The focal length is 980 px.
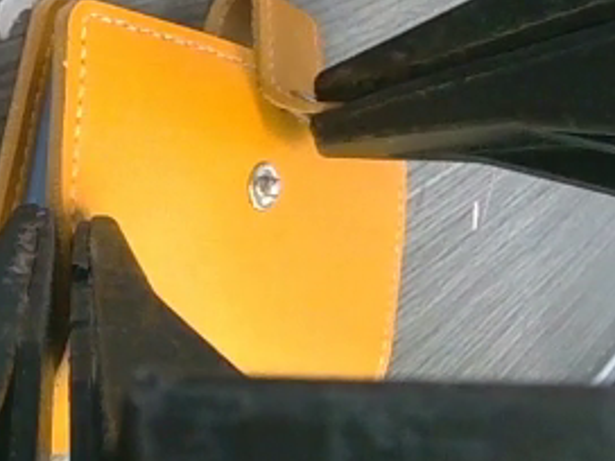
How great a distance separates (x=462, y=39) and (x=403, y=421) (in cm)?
12.5

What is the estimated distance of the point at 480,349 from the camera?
1.059ft

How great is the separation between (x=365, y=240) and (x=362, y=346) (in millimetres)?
23

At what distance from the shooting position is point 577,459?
37 millimetres

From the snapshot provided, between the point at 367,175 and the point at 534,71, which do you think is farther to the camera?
the point at 367,175

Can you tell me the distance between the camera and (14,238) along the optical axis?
0.127m

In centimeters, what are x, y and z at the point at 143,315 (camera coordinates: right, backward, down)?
(-1.7, -10.2, 0.9)

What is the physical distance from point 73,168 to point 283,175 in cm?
5.3

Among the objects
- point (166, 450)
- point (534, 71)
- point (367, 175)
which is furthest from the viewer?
point (367, 175)

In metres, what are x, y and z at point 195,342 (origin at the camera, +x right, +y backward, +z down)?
(-0.011, -0.096, 0.011)

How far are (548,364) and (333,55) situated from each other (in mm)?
181

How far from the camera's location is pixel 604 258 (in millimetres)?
406

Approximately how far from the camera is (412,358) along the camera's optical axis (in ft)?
0.937

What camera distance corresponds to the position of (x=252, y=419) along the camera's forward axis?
0.035m

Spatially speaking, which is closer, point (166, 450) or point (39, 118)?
point (166, 450)

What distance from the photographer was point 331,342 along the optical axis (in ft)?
0.677

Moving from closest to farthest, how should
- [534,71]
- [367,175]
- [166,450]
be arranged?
[166,450] < [534,71] < [367,175]

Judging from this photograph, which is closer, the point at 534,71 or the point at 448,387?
the point at 448,387

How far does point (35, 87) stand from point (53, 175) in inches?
0.75

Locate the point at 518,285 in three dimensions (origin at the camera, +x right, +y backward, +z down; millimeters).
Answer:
(65, -340, 17)

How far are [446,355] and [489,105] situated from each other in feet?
0.530

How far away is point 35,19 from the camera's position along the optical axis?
0.498 feet

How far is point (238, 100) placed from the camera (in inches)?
6.83
